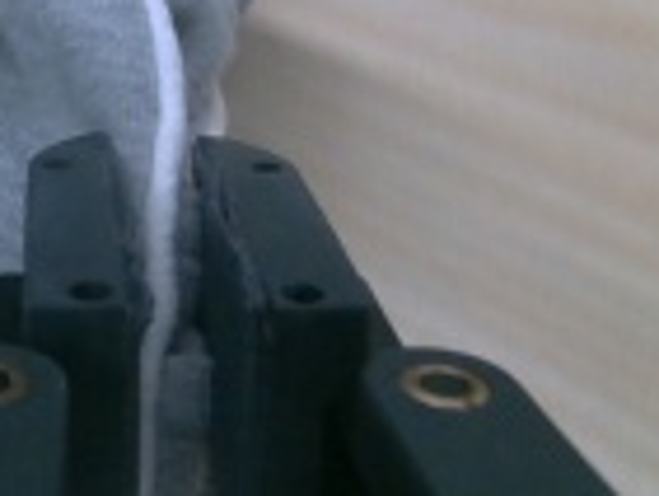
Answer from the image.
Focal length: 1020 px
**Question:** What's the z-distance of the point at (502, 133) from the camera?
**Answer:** 0.177 meters

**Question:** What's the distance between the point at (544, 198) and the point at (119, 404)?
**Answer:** 0.107 meters

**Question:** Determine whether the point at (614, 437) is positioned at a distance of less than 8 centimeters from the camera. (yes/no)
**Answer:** no

